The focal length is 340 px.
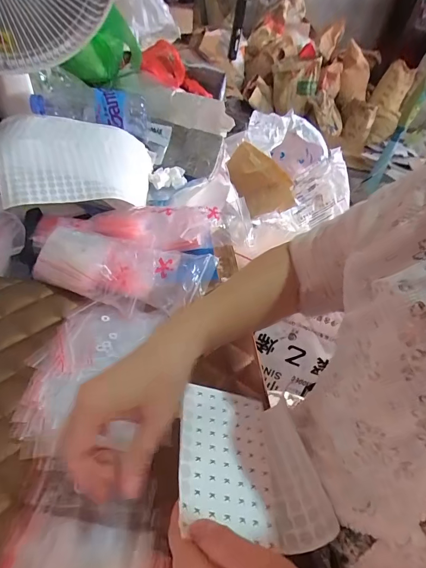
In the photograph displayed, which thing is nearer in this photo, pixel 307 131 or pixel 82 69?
pixel 82 69

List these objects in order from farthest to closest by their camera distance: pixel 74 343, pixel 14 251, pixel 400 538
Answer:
pixel 14 251 > pixel 74 343 > pixel 400 538

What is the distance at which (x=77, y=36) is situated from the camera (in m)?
0.53

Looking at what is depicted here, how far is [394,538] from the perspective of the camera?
19.6cm

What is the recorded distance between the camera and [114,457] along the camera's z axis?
23.0 cm

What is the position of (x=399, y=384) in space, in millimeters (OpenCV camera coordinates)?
(113, 61, 208)

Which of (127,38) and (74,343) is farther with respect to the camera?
(127,38)

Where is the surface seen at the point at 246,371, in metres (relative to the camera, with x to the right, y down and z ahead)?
(0.040, 0.103, 0.405)

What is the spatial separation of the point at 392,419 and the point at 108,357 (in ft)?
0.95

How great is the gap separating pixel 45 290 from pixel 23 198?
127 mm

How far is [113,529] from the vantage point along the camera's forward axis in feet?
0.90

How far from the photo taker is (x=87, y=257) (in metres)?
0.44

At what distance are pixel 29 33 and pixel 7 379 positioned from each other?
45.1 centimetres

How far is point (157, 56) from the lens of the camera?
762mm

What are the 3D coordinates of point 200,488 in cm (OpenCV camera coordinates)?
(-0.9, 15.0, 24.9)

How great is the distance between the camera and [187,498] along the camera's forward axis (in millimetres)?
237

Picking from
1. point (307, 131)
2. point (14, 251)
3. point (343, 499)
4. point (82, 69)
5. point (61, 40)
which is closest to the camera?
point (343, 499)

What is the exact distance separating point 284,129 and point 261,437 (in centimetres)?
151.4

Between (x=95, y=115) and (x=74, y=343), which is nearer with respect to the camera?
(x=74, y=343)

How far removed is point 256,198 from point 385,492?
1.25 metres

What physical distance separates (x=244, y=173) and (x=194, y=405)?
112.5cm

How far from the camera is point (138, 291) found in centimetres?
44.2

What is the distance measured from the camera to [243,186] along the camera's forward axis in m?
1.30
